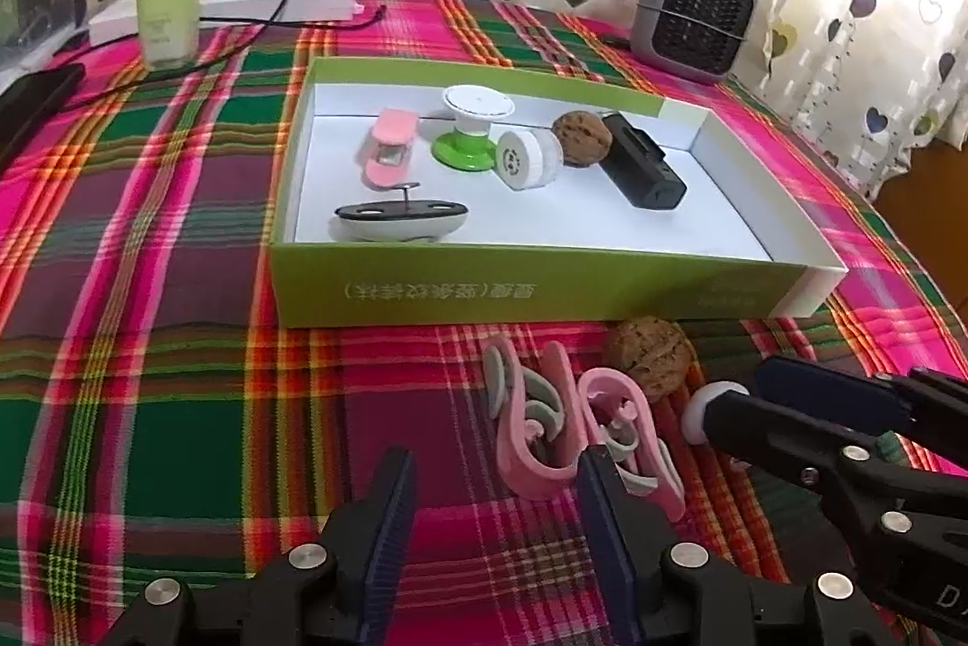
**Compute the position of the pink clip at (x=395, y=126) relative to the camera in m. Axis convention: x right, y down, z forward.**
-0.042, -0.087, 0.196

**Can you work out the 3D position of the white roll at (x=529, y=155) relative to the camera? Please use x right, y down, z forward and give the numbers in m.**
0.015, -0.076, 0.204

